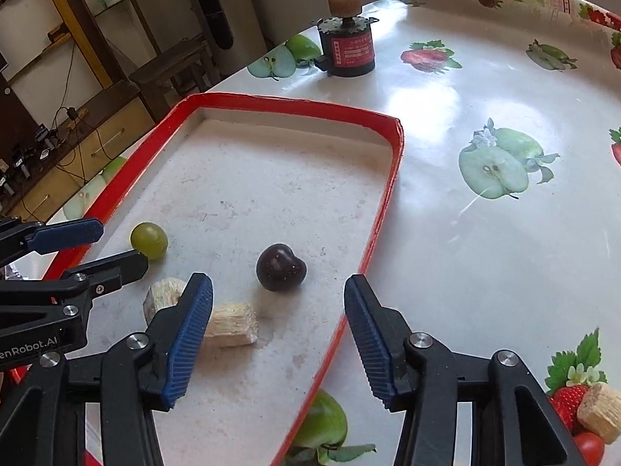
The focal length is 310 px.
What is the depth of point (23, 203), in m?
1.283
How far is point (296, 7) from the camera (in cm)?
163.5
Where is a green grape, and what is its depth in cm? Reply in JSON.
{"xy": [149, 240], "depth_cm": 20.1}
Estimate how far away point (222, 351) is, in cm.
16.4
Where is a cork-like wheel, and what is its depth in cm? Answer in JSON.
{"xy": [345, 3], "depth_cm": 25.7}
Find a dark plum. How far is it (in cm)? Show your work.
Pixel: (281, 268)
Endpoints: (262, 253), (296, 287)
Size in pixels = sqrt((296 - 262)^2 + (287 - 253)^2) = 48 px
True size: about 2.7 cm
Distance = focal length * true size / size in pixels = 310 * 2.7 / 48 = 17.4 cm
